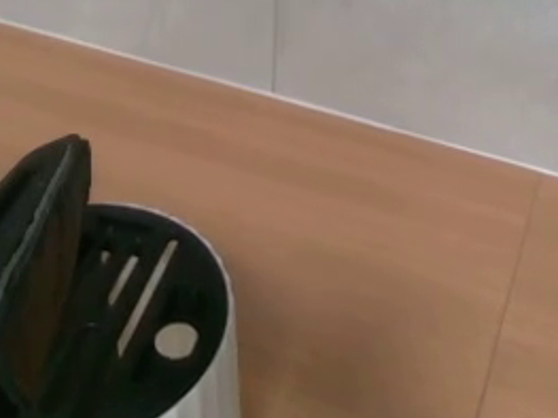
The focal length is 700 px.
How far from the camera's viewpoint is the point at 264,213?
65.7 centimetres

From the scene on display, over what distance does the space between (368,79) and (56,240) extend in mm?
633

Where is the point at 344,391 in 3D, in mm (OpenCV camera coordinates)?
(48, 132, 509)

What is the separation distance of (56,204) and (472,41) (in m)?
0.590

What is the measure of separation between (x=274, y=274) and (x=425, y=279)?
0.128 metres

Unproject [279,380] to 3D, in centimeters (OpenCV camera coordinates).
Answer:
(0.1, 12.6, 51.9)

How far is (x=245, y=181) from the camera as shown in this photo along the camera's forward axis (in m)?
0.693

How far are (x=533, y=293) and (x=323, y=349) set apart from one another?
0.184m

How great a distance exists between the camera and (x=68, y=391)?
282mm

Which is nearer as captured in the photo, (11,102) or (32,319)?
(32,319)

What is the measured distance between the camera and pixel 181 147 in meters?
0.737

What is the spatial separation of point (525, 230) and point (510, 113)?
0.381 feet

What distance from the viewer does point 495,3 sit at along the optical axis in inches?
23.87

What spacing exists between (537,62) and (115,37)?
0.489 metres

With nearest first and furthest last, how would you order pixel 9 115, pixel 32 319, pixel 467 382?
1. pixel 32 319
2. pixel 467 382
3. pixel 9 115

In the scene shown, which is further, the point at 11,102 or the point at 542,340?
the point at 11,102

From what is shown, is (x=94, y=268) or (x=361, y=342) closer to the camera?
(x=94, y=268)

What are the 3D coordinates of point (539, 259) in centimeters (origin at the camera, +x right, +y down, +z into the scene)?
(22.9, 4.4, 60.5)

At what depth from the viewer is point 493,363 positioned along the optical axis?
20.57 inches

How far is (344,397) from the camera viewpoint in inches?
19.93

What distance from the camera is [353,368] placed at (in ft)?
1.723

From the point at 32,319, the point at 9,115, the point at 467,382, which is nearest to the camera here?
the point at 32,319

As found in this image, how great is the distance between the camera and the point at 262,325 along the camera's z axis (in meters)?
0.556
